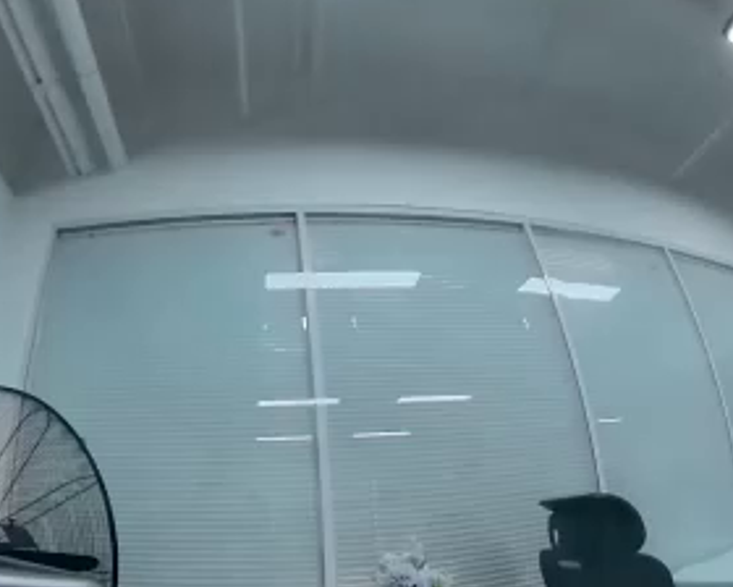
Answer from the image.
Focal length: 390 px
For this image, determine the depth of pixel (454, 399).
Around 144.9 centimeters
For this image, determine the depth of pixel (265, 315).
Around 144.1 centimeters
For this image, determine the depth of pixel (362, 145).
Around 208.3 centimeters
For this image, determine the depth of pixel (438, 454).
Around 132.2 centimeters
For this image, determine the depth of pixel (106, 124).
Around 155.8 centimeters
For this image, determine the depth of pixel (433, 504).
Around 122.5 centimeters
